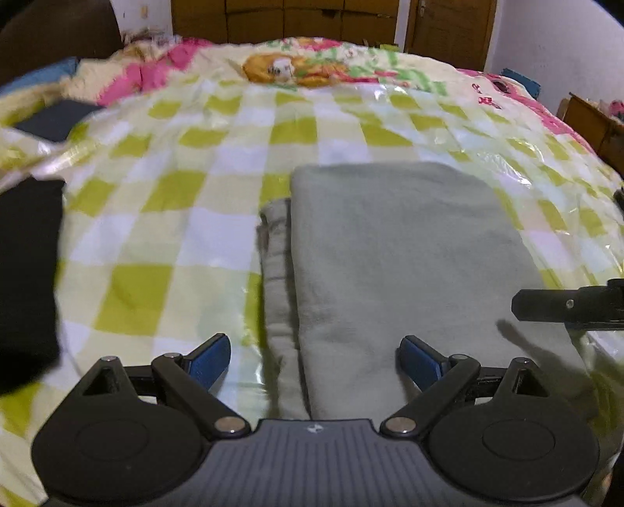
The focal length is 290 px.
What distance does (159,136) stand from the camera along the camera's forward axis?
0.314m

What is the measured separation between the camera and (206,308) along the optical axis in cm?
17.3

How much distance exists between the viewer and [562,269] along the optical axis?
0.208 metres

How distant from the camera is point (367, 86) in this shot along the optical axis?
19.59 inches

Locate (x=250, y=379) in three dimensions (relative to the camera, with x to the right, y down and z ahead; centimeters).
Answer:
(-3.4, 5.9, 14.7)

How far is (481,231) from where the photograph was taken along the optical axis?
193 mm

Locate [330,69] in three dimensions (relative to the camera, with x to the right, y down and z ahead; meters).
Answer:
(0.039, -0.465, 0.560)

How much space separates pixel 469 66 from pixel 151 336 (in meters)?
3.183

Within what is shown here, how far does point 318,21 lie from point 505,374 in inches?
89.65

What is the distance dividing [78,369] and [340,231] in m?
0.186

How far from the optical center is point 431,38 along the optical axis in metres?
1.857

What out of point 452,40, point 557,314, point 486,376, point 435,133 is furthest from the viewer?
point 452,40

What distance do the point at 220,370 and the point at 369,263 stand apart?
96 millimetres

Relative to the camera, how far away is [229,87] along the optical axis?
0.410 meters

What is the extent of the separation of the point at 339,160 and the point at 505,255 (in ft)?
0.593

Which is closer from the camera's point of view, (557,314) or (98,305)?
(557,314)

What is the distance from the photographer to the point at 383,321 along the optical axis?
0.458 ft

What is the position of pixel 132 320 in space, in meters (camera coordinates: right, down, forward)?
(-0.118, 0.033, 0.161)

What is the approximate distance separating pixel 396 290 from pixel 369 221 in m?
0.048

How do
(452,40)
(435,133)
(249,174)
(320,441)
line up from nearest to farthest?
1. (320,441)
2. (249,174)
3. (435,133)
4. (452,40)

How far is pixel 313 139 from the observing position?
11.83 inches

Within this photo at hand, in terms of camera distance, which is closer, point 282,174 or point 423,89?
point 282,174

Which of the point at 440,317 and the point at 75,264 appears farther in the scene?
the point at 75,264
